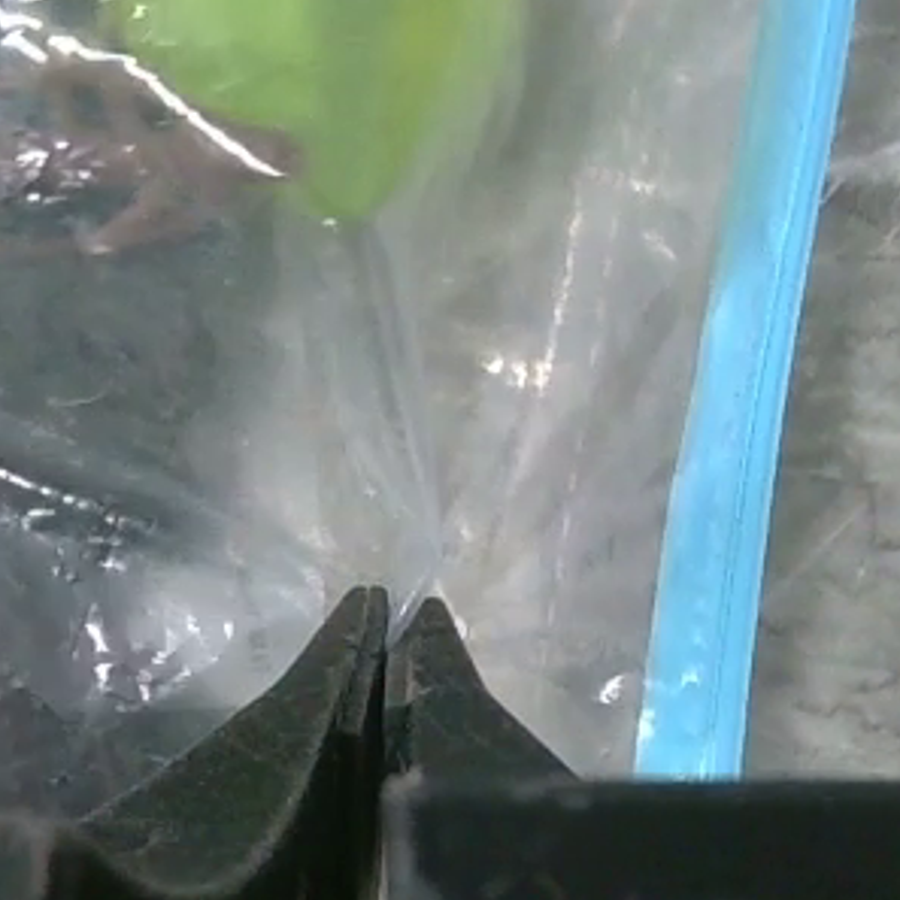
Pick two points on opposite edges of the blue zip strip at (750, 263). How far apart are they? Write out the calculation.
True size ≈ 1.3 cm
Opposite edges: (716, 258), (806, 272)
Size in the image = √((806 − 716)² + (272 − 258)²) = 91 px
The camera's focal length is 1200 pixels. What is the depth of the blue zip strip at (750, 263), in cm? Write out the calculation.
Depth = focal length × true size / size in the image = 1200 × 1.3 / 91 = 17.1 cm
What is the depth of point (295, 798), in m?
0.082
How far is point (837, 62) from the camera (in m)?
0.170
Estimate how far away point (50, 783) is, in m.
0.200
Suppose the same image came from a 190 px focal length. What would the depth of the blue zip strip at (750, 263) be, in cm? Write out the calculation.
Depth = focal length × true size / size in the image = 190 × 1.3 / 91 = 2.7 cm
